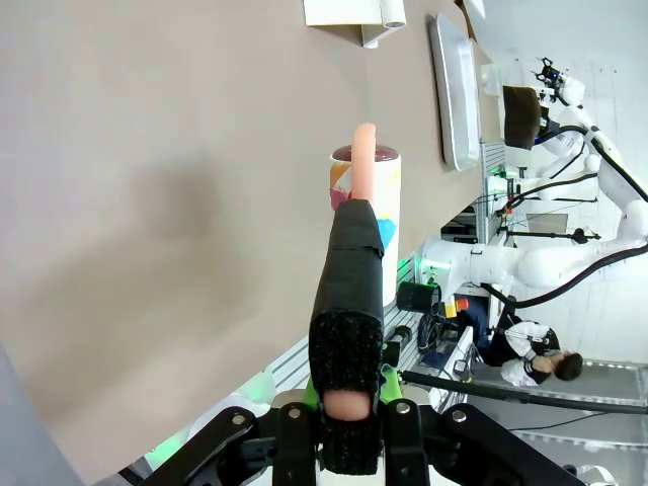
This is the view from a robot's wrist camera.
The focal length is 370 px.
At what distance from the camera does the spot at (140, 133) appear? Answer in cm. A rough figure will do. 22cm
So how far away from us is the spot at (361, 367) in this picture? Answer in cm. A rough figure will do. 9cm
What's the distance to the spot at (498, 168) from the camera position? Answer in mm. 2457mm
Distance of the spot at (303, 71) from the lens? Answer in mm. 358mm
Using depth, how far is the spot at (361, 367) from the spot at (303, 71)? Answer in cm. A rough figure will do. 35cm
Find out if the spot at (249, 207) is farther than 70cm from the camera no
